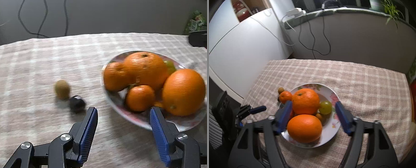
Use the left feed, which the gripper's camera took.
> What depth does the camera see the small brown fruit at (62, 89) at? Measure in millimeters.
Maybe 200 mm.
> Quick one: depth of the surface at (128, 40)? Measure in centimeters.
Roughly 36.3 cm from the viewpoint.
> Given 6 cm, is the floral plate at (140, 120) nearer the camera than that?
no
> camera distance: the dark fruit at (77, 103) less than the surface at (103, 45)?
yes
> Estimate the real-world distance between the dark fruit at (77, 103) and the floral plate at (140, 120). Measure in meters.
Somewhere around 0.086 m.
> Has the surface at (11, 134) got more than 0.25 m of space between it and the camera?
no
